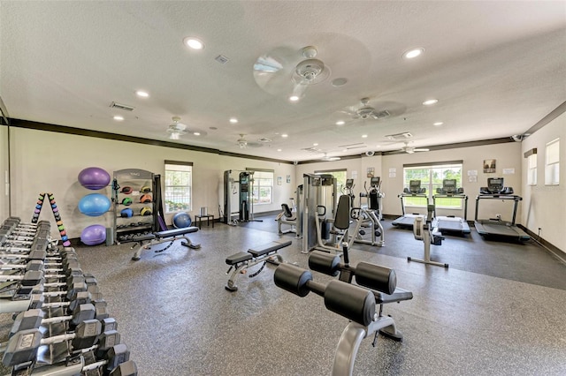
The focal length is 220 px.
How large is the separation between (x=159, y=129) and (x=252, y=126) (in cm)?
230

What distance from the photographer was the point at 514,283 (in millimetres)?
3000

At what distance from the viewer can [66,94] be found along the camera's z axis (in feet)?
10.6

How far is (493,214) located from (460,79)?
20.9 ft

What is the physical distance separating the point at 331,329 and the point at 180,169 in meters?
6.76

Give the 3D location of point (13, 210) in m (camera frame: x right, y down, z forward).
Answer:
(-5.47, 0.46, 4.46)

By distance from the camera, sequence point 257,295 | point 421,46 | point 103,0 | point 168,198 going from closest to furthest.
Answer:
point 103,0, point 421,46, point 257,295, point 168,198

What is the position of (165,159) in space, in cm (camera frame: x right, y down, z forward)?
(-362, -89, 679)

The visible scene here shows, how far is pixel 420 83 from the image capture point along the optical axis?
2.96m

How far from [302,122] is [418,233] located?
3.15 meters

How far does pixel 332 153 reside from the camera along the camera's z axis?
921 centimetres

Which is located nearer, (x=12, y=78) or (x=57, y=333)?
(x=57, y=333)

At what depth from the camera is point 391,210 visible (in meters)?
8.88

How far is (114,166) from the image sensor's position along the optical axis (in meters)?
5.76

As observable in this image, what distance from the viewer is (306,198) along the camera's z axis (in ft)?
14.8

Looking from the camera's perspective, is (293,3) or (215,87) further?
(215,87)

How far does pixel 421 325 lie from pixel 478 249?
3717 mm

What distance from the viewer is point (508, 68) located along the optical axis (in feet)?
8.51

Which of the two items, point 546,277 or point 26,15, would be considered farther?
point 546,277

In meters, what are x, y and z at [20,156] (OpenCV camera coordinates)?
(-5.40, -0.65, 4.53)

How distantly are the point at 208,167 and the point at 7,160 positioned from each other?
4.54m

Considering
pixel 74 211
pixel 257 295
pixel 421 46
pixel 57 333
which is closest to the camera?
pixel 57 333

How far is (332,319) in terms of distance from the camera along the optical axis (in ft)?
7.39
